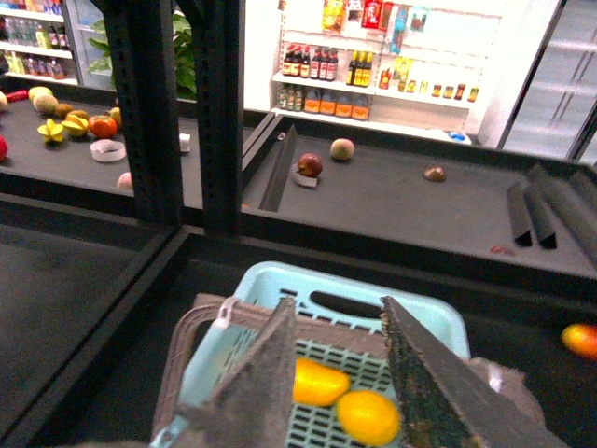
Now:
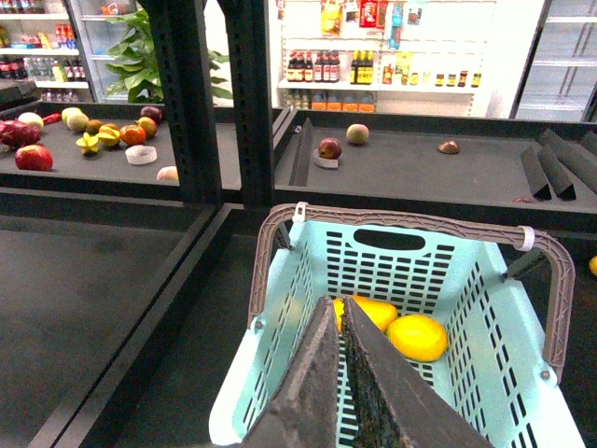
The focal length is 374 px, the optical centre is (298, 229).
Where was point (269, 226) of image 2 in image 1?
[187, 324]
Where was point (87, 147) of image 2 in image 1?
[49, 135]
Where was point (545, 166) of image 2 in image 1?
[530, 206]
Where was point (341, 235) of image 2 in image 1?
[296, 294]
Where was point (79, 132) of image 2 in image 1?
[47, 115]
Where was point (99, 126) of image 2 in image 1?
[67, 112]
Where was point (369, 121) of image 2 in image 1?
[357, 135]
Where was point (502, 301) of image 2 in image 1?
hidden
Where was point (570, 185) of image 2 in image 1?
[552, 233]
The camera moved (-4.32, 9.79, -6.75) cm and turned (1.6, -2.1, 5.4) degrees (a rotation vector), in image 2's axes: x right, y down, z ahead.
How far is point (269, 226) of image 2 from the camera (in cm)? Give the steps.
Match in image 1: (187, 324)
Lens distortion: small
With the camera's turn undone = (187, 324) rotated by (-1.6, 2.1, -5.4) degrees = (211, 344)
Shift in y = 344 - 226 = 118 px
Pixels from centre = 344 - 229 = 115 px
Depth = (focal length * move down - pixels from centre * move ahead) / shift = (374 * 9.79 - 115 * (-6.75)) / 118 = (3661.46 - (-776.25)) / 118 = 4437.71 / 118 = 37.6 cm
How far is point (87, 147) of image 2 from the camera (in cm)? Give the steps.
Match in image 1: (49, 135)
Lens distortion: small
With the camera's turn undone = (49, 135) rotated by (-1.6, 2.1, -5.4) degrees = (63, 171)
Shift in x = 63 - 87 = -24 px
Pixels from centre = 63 - 298 = -235 px
Depth = (focal length * move right - pixels from centre * move ahead) / shift = (374 * (-4.32) - (-235) * (-6.75)) / (-24) = (-1615.68 - 1586.25) / (-24) = -3201.93 / (-24) = 133.4 cm
